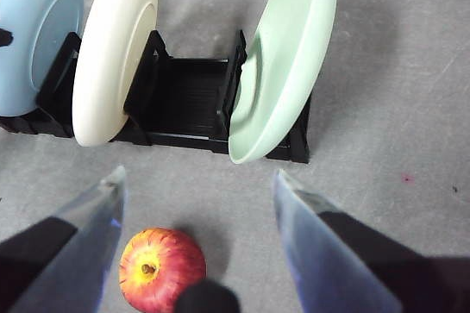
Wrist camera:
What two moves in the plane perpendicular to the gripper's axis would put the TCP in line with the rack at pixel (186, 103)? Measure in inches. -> left by 0.6 inches, down by 3.6 inches
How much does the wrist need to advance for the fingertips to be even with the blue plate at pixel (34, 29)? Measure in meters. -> 0.277 meters
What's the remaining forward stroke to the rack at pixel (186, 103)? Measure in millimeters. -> 317 millimeters
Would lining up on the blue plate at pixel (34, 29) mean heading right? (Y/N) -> N
